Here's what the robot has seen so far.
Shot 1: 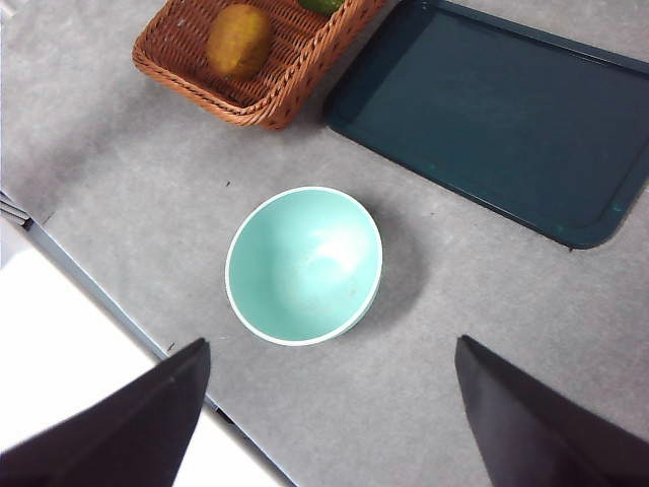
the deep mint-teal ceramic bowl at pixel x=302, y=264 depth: 38 centimeters.
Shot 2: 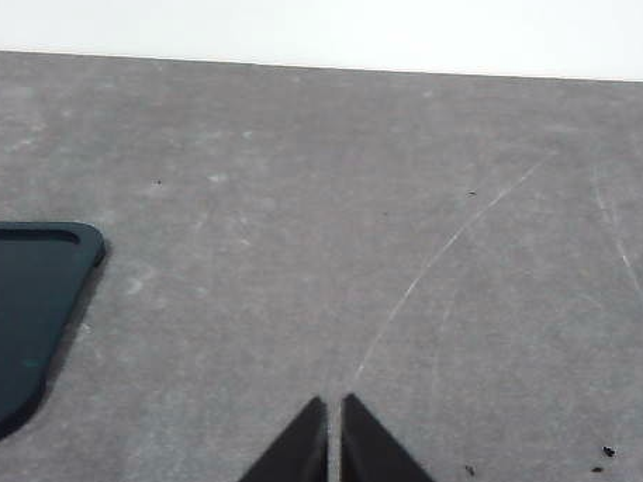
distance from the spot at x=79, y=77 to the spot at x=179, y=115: 13 centimeters.
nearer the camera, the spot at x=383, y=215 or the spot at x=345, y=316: The spot at x=345, y=316.
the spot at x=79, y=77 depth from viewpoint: 62 centimeters.
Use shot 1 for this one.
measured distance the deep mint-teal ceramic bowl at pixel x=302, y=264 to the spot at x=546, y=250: 19 centimeters.
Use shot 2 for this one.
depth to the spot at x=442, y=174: 49 centimeters.
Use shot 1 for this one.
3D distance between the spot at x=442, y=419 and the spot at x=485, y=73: 29 centimeters.
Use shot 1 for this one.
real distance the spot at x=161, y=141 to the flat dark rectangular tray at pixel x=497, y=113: 34 centimeters.
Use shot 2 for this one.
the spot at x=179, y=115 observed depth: 56 centimeters.
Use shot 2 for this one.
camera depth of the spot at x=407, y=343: 32 centimeters.
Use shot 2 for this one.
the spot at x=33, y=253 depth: 36 centimeters.
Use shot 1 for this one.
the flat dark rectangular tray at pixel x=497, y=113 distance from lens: 38 centimeters.
